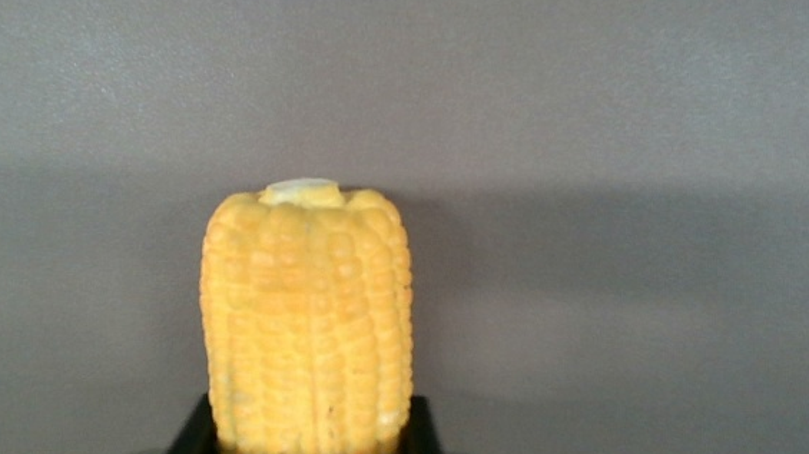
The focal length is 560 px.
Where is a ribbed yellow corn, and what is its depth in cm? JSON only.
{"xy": [304, 261], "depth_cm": 12.0}
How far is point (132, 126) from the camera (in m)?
0.156
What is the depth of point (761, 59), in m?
0.145
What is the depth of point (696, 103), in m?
0.147
